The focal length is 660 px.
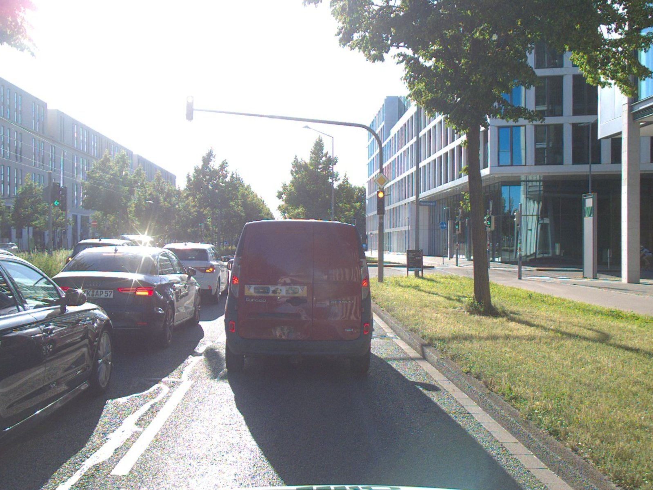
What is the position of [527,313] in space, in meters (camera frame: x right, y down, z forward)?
(4.35, 1.42, 14.37)

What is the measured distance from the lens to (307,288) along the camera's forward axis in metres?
7.46

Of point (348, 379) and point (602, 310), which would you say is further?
point (602, 310)

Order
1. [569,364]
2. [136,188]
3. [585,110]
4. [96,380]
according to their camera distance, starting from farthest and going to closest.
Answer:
[136,188], [585,110], [569,364], [96,380]

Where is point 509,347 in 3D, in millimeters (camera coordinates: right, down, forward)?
(2484, 1331, 9028)

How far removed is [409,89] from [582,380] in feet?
30.0

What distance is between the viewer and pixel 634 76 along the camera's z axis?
12.8 meters

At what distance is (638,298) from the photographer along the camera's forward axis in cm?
2075

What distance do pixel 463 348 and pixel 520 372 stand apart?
158 centimetres

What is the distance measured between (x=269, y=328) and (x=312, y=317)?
1.69ft

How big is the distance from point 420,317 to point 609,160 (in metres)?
41.1

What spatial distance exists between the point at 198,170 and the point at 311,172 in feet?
40.2

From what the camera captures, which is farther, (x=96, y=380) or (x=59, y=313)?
(x=96, y=380)

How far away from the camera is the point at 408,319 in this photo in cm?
1226

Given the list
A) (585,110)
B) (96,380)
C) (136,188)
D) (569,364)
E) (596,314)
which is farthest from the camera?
(136,188)

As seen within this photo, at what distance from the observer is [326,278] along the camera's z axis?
7.47m

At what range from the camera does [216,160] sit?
2719 inches

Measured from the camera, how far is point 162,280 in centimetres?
948

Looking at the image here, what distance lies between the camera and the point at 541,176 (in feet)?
167

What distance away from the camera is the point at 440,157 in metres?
68.1

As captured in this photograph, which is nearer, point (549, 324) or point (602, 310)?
point (549, 324)

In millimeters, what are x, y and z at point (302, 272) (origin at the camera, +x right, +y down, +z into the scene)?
(-274, 298, 7445)

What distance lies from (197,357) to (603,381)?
16.4 ft
